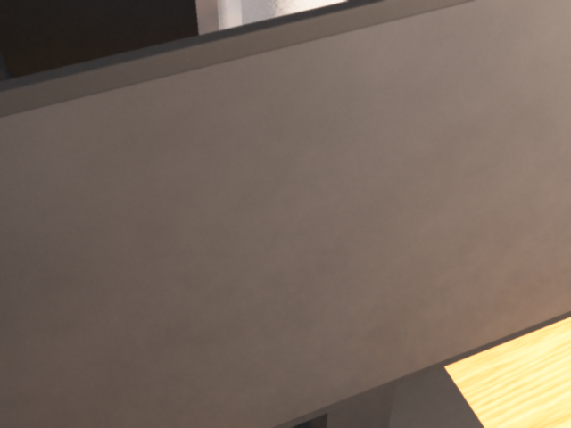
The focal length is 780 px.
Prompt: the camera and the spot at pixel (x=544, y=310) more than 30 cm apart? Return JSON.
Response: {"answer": true}

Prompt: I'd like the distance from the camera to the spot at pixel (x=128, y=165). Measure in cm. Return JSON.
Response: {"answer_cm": 30.4}

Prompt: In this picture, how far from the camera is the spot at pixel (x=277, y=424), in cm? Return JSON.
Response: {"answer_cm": 50.4}

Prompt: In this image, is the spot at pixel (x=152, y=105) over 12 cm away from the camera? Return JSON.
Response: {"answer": true}

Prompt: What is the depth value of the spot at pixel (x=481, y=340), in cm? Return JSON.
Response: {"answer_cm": 54.1}

